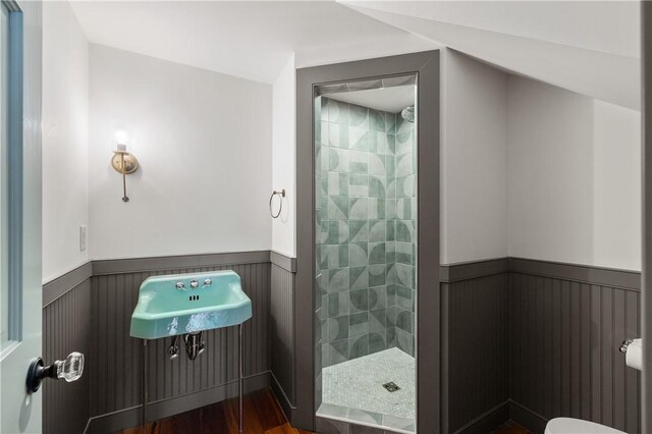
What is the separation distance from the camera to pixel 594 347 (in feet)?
5.46

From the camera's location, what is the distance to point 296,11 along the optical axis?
156 cm

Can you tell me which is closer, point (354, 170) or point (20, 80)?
point (20, 80)

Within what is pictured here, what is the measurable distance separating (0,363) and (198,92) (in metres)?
1.92

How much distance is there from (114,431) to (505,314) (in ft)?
8.28

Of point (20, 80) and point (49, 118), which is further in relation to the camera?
point (49, 118)

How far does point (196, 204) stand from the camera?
6.91 ft

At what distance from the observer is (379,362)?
8.91ft

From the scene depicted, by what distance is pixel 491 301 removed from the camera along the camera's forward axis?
6.29ft

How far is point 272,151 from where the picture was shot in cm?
235

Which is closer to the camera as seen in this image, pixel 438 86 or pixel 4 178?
pixel 4 178

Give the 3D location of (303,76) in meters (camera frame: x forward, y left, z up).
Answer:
(1.89, 0.14, 0.85)

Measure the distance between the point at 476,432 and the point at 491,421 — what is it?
16 cm

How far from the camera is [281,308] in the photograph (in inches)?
83.7

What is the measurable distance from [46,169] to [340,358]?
7.86 feet

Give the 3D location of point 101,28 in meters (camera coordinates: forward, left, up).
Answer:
(1.69, 1.22, 1.03)

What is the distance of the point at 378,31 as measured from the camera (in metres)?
1.67

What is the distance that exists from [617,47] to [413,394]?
2.21m

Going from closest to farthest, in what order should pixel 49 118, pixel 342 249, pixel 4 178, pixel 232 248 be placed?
pixel 4 178
pixel 49 118
pixel 232 248
pixel 342 249

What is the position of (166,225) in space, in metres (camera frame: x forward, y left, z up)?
(2.02, 1.04, -0.06)

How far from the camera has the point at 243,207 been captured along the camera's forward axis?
227cm

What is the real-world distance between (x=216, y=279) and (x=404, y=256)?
1617 millimetres

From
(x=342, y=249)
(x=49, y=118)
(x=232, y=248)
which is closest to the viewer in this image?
(x=49, y=118)
